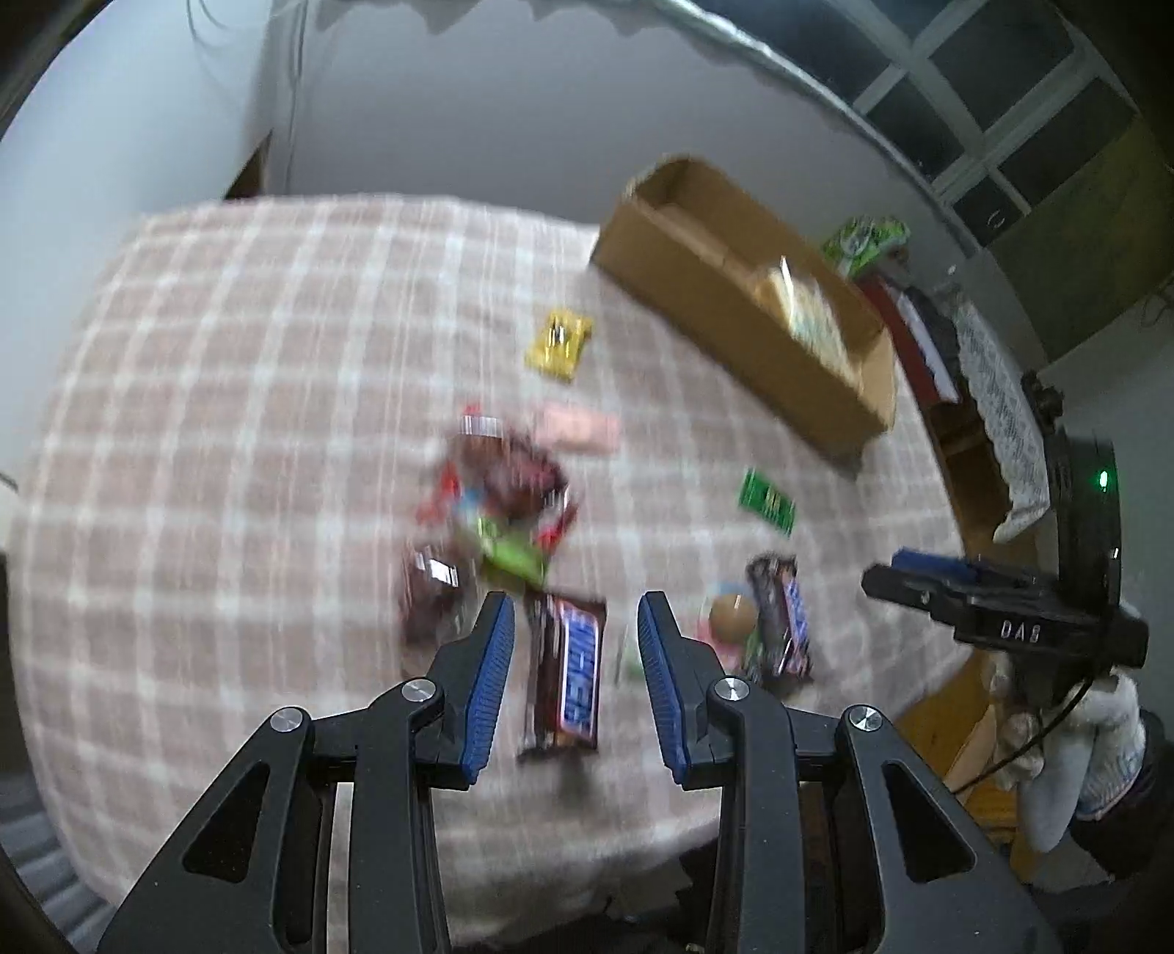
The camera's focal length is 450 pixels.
Estimate the distance from the camera to the yellow candy.
(A) 39 cm
(B) 25 cm
(C) 16 cm
B
Please tell me the depth of the cardboard box as seen from the camera.
(A) 45 cm
(B) 15 cm
(C) 26 cm
C
Would you mind estimating how wide the yellow candy is? Answer in centimeters. A rough figure will do.
3 cm.
